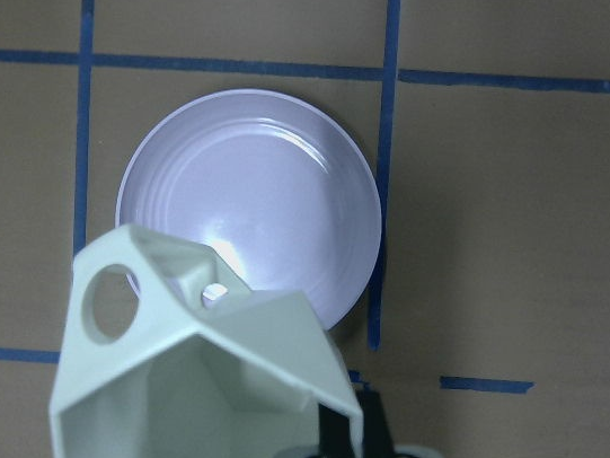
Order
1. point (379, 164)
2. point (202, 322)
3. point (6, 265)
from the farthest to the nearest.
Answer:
1. point (6, 265)
2. point (379, 164)
3. point (202, 322)

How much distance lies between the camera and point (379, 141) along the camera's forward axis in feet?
1.260

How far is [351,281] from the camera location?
0.383 metres

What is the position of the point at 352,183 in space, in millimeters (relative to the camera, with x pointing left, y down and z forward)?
(-34, -33, 378)

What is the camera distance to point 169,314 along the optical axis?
0.137m

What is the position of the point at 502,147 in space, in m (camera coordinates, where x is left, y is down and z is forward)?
(-0.145, -0.060, 0.380)

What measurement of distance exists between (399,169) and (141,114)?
19.8 centimetres

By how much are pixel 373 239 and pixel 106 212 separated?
8.04 inches

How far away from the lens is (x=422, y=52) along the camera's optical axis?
0.378 meters

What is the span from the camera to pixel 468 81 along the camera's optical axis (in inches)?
14.87

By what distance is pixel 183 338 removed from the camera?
0.136m

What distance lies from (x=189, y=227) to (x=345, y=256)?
0.119 meters

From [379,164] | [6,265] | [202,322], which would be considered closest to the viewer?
[202,322]

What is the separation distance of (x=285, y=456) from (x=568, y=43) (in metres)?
0.367

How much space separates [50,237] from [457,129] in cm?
32.0

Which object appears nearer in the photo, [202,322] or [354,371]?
[202,322]

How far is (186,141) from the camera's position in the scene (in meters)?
0.383

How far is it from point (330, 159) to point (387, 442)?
27.4 centimetres

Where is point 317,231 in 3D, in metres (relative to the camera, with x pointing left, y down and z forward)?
(-0.009, 0.002, 0.388)

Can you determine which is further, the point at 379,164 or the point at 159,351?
the point at 379,164

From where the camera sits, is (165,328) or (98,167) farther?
(98,167)

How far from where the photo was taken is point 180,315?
13.6 centimetres

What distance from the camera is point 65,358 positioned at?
14.4 centimetres
